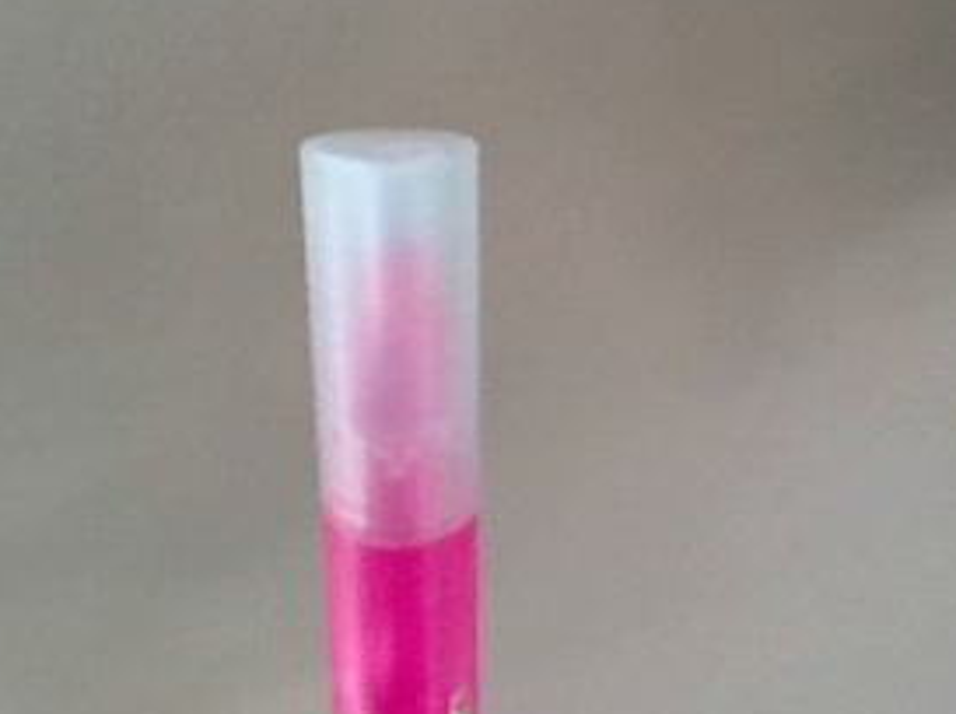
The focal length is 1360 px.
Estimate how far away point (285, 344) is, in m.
0.290
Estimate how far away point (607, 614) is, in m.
0.354
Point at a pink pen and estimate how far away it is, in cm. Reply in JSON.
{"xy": [386, 194], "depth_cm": 11.4}
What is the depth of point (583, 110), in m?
0.243
